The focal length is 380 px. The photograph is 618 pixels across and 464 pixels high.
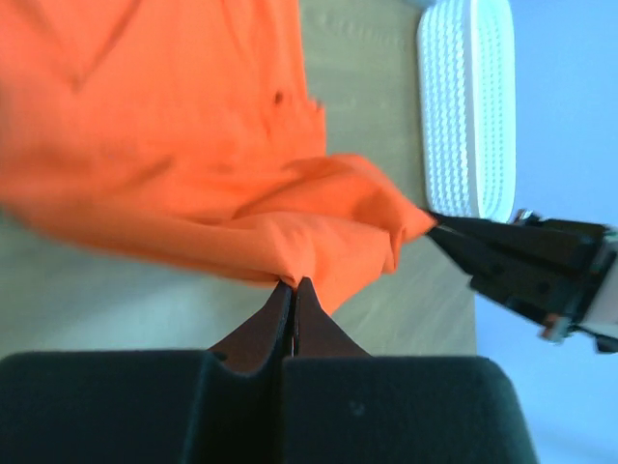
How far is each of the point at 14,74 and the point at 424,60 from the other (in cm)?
49.1

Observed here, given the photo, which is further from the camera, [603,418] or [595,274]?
[603,418]

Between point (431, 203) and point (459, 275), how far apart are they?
0.762 feet

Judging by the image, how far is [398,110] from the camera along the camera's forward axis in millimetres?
492

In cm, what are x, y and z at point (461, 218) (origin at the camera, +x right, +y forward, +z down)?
(11.1, 28.1, -1.4)

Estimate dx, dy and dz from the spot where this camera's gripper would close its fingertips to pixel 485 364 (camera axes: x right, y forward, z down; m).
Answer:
(0.021, -0.116, -0.005)

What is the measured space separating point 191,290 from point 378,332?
0.941 feet

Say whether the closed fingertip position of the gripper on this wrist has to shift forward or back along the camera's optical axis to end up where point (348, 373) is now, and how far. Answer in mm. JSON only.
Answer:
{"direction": "back", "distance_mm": 116}

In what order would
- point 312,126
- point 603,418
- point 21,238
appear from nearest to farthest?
point 21,238 < point 312,126 < point 603,418

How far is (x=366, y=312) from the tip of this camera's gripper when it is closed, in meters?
0.320

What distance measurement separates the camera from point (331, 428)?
30 millimetres

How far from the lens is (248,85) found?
10.83 inches

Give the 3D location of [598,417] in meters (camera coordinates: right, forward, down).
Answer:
(0.594, 0.777, 0.372)

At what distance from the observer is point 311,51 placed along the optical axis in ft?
1.135

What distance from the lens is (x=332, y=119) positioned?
377 millimetres

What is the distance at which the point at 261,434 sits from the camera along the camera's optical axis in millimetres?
62

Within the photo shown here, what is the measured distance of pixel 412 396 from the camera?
32 mm

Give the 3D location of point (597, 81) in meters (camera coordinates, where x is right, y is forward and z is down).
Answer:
(0.478, 0.627, -0.261)

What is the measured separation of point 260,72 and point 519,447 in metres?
0.296

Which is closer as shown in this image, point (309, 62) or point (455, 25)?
point (309, 62)

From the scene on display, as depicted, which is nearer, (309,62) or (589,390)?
(309,62)

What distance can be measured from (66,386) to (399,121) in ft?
1.667

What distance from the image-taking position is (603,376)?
2.469ft

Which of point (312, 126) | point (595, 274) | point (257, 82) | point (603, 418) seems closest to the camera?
point (595, 274)

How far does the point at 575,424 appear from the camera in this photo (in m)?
0.808

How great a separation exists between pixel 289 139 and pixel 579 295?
0.757ft

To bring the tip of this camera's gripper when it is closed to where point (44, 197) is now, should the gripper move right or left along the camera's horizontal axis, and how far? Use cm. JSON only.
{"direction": "left", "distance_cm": 11.9}
